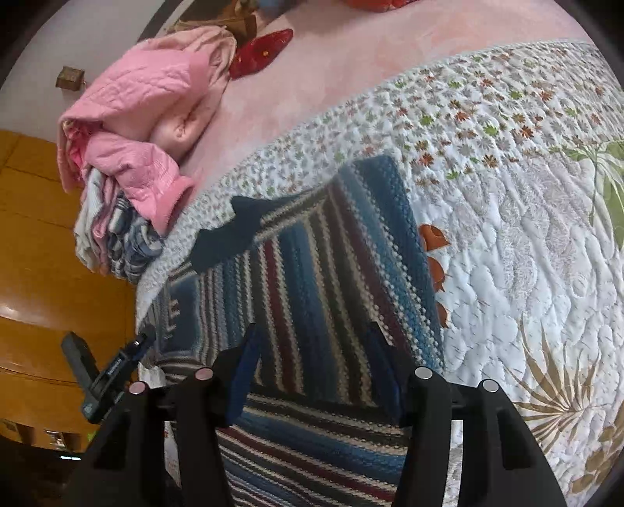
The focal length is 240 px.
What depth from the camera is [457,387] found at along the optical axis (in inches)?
2.70

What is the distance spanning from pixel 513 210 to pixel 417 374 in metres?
0.139

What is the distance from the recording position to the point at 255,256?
0.263 metres

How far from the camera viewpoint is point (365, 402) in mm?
153

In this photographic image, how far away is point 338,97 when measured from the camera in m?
0.255

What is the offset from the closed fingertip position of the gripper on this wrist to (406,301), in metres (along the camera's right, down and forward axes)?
(0.058, -0.014, 0.012)

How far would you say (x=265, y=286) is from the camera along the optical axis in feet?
0.790

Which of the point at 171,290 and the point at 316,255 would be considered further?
the point at 171,290

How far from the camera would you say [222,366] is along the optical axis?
85 mm

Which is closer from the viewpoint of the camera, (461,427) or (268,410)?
(461,427)

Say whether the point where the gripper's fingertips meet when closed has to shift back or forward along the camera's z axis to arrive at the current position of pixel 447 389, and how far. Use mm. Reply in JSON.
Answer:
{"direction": "back", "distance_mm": 67}

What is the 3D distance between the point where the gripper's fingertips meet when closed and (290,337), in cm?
8.4

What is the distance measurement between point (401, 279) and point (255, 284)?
0.160m

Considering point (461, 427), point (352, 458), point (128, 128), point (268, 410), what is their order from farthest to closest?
1. point (128, 128)
2. point (268, 410)
3. point (352, 458)
4. point (461, 427)

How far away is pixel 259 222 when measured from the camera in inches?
10.62

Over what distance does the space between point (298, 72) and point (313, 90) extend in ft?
0.340

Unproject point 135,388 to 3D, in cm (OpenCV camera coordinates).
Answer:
(-6.4, 4.4, 6.0)

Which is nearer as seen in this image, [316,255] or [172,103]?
[316,255]

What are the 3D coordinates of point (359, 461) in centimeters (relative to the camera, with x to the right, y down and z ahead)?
(4.0, 16.4, 14.8)

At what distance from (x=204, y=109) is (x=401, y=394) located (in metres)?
0.738

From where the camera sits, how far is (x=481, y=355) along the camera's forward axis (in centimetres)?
12.2

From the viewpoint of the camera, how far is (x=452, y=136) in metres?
0.158

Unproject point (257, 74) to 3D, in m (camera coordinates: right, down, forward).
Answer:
(-0.138, -0.486, 0.454)

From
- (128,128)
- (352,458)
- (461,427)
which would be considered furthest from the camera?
(128,128)

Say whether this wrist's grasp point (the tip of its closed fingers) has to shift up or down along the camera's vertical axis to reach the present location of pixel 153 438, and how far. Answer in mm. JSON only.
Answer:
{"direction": "down", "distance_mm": 17}

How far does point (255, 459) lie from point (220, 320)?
0.191m

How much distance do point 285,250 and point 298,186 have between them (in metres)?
0.086
